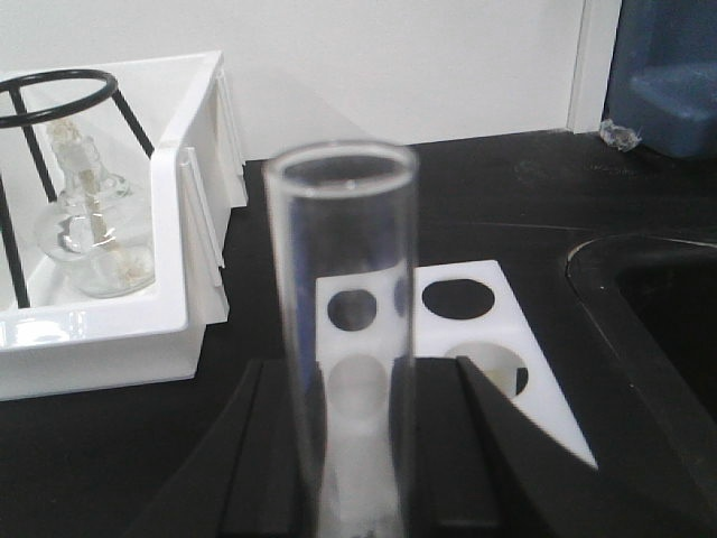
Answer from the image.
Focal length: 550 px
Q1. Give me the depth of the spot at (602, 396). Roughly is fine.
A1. 26cm.

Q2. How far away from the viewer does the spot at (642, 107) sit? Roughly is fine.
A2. 44cm or so.

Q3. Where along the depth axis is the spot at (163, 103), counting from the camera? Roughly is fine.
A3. 40cm.

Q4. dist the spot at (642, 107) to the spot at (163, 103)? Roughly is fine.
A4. It's about 37cm.

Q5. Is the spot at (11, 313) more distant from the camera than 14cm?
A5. yep

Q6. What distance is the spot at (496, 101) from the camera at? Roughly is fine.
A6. The spot at (496, 101) sits about 50cm away.

